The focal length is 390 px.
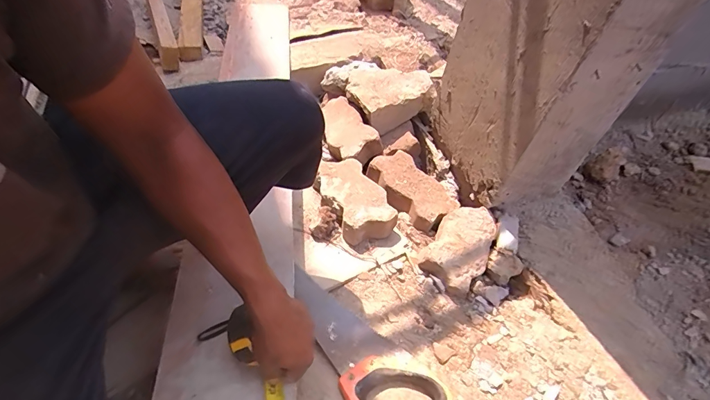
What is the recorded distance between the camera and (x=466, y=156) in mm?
833

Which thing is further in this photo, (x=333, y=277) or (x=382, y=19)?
(x=382, y=19)

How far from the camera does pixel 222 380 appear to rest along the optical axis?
50.7 cm

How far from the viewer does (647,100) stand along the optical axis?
0.893 metres

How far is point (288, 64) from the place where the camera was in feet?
3.445

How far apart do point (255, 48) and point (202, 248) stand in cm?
80.3

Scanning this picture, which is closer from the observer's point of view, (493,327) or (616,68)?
(616,68)

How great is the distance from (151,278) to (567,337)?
0.715 m

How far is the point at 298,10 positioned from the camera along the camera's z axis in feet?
4.025

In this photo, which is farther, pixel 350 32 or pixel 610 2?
pixel 350 32

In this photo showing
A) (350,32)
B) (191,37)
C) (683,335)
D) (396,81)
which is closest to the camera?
(683,335)

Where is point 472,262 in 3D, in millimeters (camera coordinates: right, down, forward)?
(224, 119, 741)

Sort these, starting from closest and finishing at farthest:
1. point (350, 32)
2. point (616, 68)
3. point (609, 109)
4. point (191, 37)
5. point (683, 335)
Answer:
point (616, 68)
point (609, 109)
point (683, 335)
point (191, 37)
point (350, 32)

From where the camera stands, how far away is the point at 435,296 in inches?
28.55

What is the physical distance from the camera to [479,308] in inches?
28.82

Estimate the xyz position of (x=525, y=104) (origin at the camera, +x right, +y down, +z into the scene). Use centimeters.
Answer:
(28.0, -15.6, 63.4)

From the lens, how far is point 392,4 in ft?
4.055

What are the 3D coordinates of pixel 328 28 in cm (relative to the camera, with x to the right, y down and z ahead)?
(-8.0, -51.5, 116.4)

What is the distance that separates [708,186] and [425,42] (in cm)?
77.7

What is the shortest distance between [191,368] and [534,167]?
25.81 inches

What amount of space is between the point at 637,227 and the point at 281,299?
769 mm

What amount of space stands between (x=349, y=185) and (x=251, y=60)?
1.575ft

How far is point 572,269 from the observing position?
0.737m
